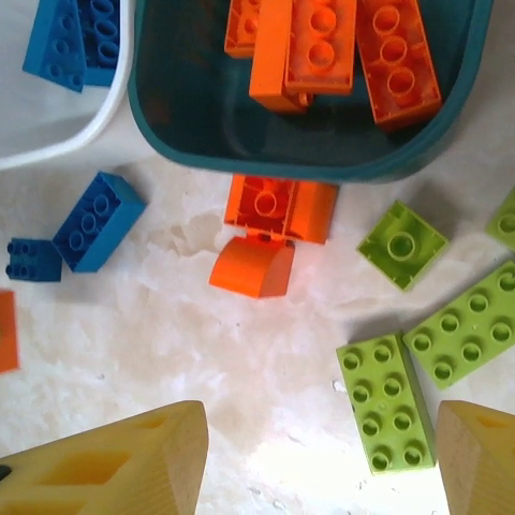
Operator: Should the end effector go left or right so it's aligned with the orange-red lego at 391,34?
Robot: right
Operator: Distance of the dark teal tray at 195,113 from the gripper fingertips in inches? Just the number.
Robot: 7.9
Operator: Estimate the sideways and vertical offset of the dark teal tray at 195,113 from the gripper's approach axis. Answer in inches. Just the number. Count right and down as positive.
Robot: (-2.7, -1.8)
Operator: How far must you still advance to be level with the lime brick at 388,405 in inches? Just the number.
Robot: 3.2
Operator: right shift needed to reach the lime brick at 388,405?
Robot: Yes
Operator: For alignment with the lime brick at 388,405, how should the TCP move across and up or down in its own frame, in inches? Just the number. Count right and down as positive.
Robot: (1.3, 3.0)
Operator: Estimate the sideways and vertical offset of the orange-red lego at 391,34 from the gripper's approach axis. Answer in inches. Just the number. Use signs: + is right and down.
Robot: (1.4, -3.3)
